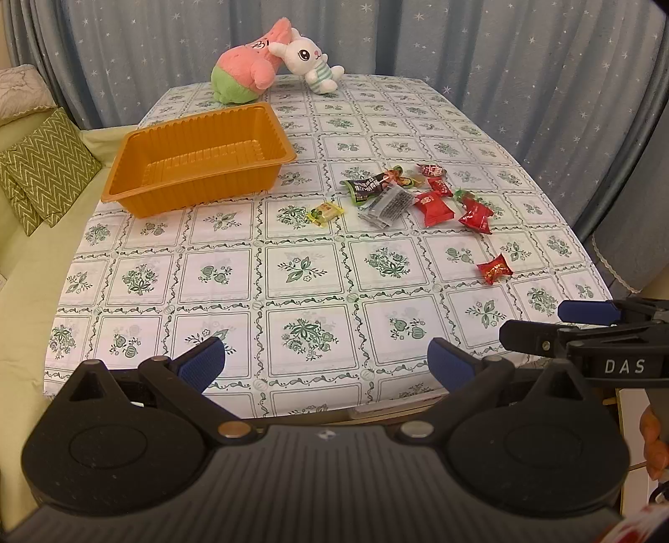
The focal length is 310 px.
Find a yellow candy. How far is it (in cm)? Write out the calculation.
Location: (325, 212)
Edge pixels: (312, 223), (337, 205)
Size in pixels = √((337 − 312)² + (223 − 205)²) = 31 px
Physical size ≈ 4.1 cm
Depth = focal length × physical size ÷ size in pixels = 310 × 4.1 ÷ 31 = 41.0 cm
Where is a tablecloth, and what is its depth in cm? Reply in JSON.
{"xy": [301, 272], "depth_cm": 35.4}
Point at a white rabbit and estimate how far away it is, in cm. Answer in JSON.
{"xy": [312, 61], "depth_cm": 61.2}
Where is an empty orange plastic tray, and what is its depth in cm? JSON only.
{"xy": [201, 134], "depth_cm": 49.2}
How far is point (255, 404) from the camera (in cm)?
25.8
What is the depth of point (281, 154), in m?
0.416
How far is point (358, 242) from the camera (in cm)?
38.7
